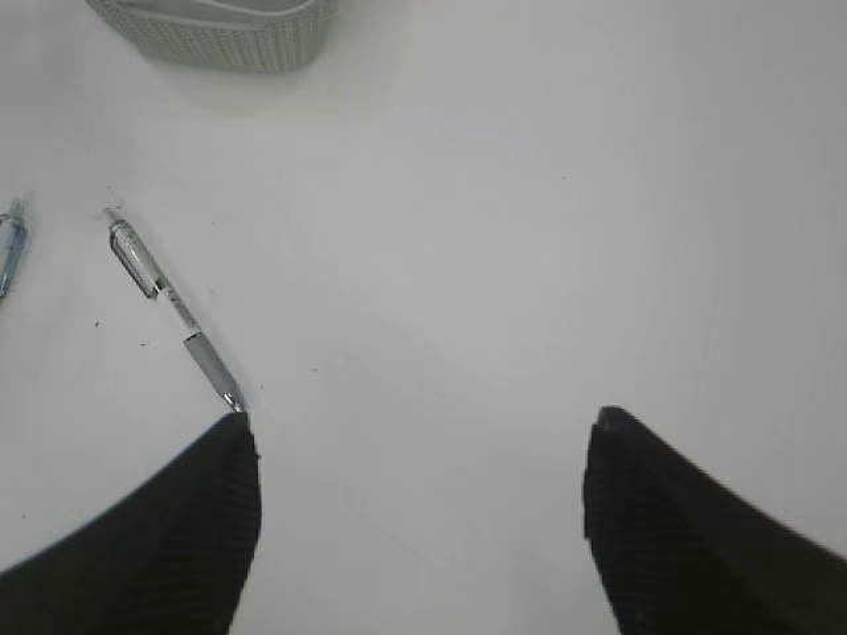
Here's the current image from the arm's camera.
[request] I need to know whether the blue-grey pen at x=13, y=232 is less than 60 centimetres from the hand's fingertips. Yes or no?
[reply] yes
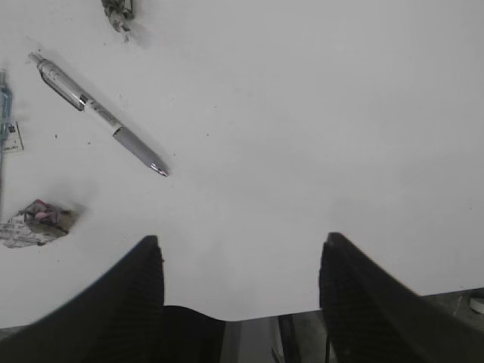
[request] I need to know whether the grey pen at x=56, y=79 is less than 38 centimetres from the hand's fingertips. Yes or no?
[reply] yes
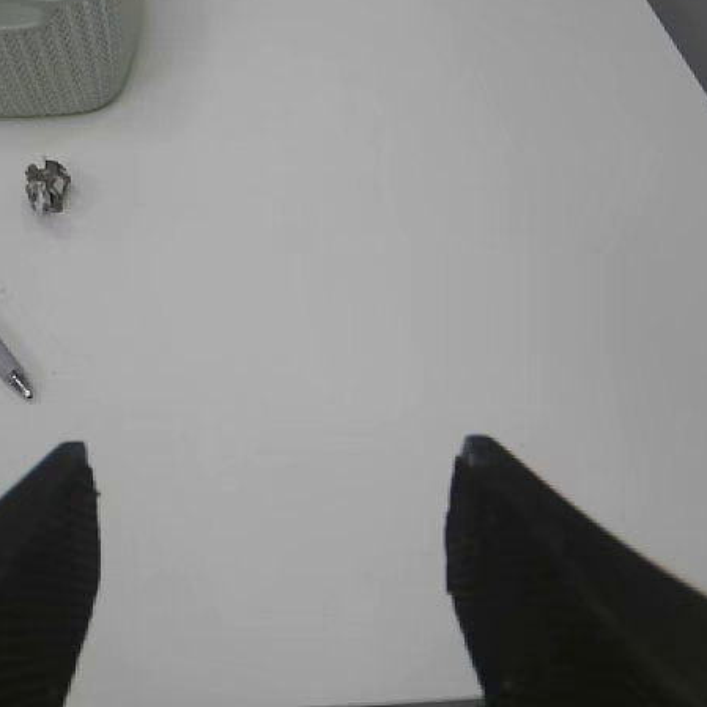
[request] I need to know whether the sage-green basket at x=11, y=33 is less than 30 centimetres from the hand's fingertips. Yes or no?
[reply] no
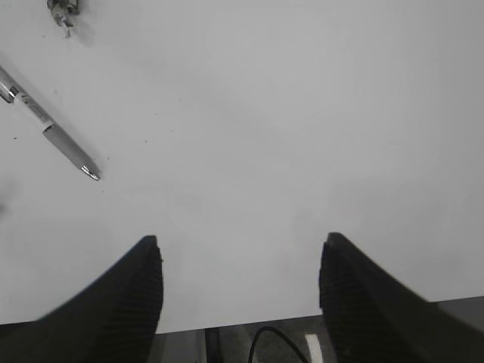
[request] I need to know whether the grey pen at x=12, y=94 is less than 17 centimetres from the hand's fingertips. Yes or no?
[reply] no
